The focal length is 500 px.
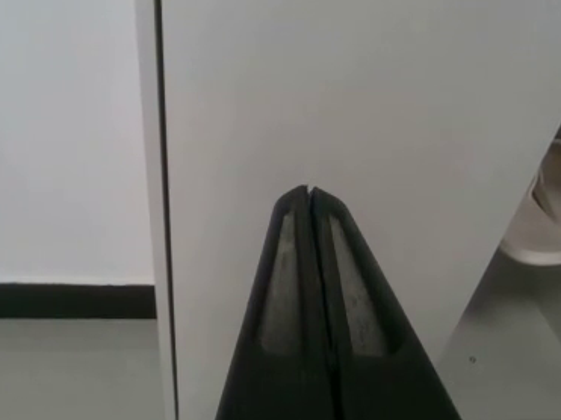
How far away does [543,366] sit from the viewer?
1.501 feet

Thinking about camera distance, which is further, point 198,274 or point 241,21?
point 198,274

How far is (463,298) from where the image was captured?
28.6 cm

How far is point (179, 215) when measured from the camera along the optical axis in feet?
0.716

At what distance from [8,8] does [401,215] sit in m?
0.325

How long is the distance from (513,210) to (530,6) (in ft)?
0.332

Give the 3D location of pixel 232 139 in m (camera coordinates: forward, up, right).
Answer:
(0.200, 0.028, -0.020)

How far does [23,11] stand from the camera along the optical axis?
0.367m

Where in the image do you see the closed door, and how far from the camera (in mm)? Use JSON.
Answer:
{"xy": [360, 83], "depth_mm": 195}

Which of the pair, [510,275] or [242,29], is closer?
[242,29]

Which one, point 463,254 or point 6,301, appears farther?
point 6,301

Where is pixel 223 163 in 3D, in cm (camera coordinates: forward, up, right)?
(20.6, 1.9, -2.4)

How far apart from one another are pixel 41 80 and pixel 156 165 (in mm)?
255

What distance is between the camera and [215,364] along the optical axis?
28.4cm

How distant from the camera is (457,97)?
206 millimetres

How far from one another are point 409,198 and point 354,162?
37 mm

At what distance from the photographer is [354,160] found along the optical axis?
216 millimetres

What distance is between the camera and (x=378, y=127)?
0.683 feet
